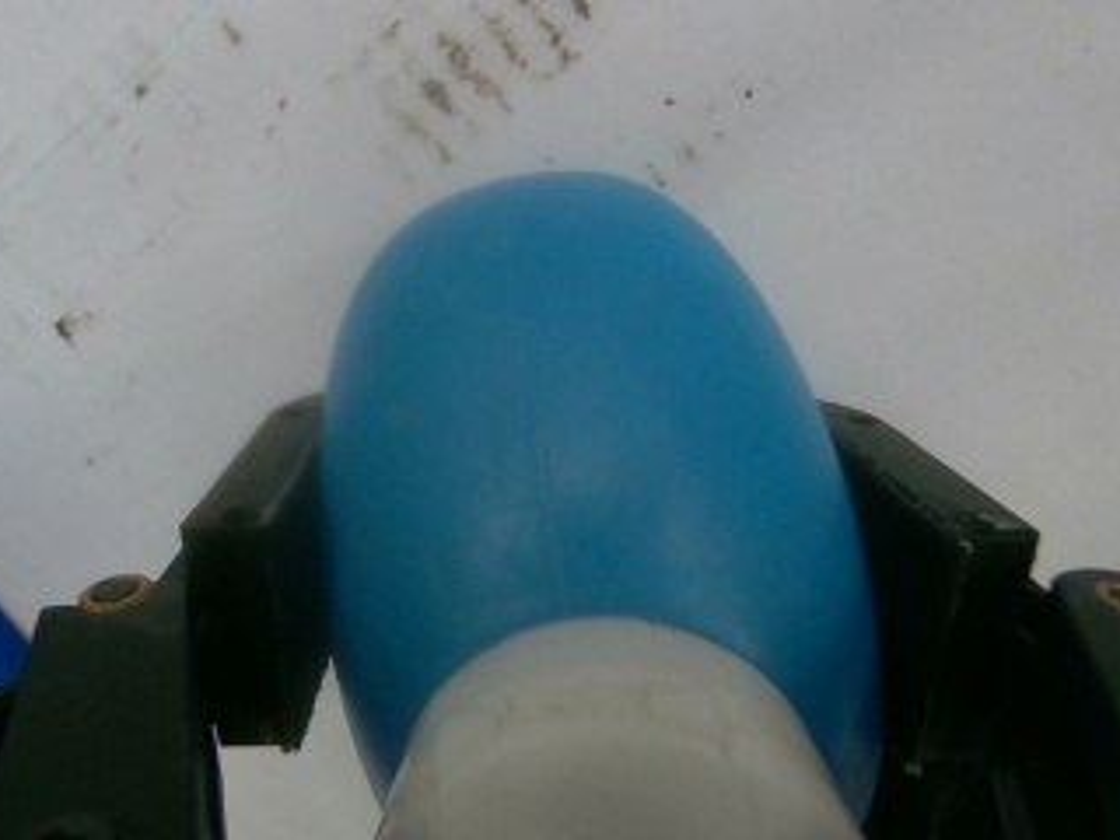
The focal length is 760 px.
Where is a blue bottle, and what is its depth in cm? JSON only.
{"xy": [593, 540], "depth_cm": 6.9}
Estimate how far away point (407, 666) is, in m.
0.07
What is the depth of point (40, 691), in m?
0.06
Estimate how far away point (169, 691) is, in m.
0.06
